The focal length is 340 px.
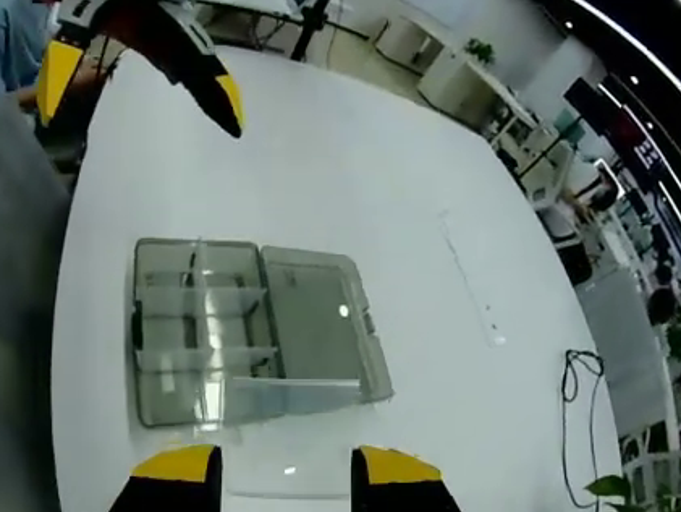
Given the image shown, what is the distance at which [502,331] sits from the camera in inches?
21.18

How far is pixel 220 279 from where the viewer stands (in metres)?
0.33

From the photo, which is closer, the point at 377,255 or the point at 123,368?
the point at 123,368

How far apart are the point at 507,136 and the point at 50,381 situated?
4686 millimetres

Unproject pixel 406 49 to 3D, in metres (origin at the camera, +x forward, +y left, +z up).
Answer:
(4.163, -1.035, 2.916)

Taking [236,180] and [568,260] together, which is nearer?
[236,180]

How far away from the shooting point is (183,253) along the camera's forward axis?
293mm

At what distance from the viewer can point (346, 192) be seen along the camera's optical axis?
1.710 feet

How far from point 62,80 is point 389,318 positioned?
40.1 centimetres

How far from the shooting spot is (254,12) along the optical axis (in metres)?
0.67

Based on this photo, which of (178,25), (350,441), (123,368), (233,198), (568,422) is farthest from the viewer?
(568,422)

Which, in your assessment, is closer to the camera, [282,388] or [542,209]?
[282,388]

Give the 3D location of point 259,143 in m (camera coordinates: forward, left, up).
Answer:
(0.492, 0.117, 0.173)

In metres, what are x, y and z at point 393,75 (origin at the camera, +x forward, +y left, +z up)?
(3.862, -0.738, 2.267)

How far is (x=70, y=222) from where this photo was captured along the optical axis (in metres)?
0.28

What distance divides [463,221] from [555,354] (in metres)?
0.35

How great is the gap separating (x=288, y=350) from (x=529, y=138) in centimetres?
442.2

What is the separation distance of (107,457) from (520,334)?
0.64 meters

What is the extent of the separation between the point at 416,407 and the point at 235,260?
0.26m

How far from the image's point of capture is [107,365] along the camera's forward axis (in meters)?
0.23

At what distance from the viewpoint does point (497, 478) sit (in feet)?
1.19

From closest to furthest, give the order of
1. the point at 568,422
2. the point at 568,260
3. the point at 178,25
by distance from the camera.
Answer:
the point at 178,25 < the point at 568,422 < the point at 568,260

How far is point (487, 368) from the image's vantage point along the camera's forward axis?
0.47m
